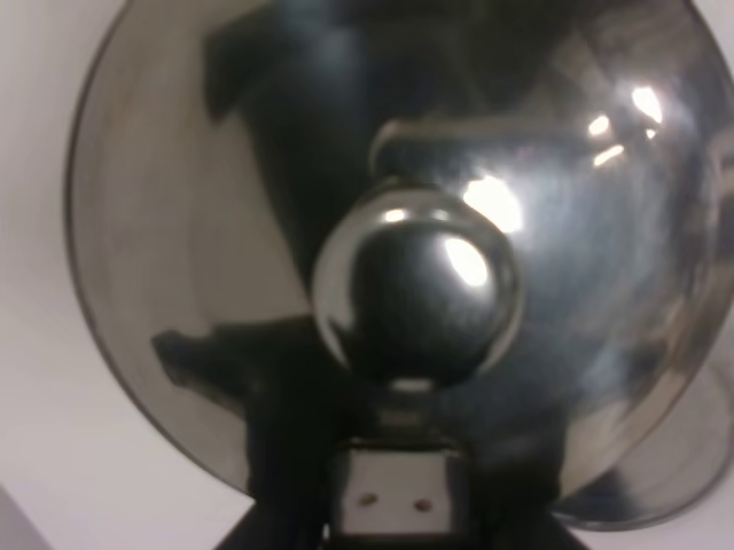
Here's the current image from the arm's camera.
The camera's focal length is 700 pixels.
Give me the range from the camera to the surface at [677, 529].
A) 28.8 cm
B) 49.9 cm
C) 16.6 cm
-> A) 28.8 cm
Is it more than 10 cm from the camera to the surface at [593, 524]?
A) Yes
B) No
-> A) Yes
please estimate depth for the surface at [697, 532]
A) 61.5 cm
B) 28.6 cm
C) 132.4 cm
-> B) 28.6 cm
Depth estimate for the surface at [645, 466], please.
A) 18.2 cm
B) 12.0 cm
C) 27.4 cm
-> C) 27.4 cm
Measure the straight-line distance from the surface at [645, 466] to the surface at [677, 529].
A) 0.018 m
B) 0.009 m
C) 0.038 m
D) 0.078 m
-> C) 0.038 m
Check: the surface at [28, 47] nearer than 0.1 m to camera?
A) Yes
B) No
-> B) No
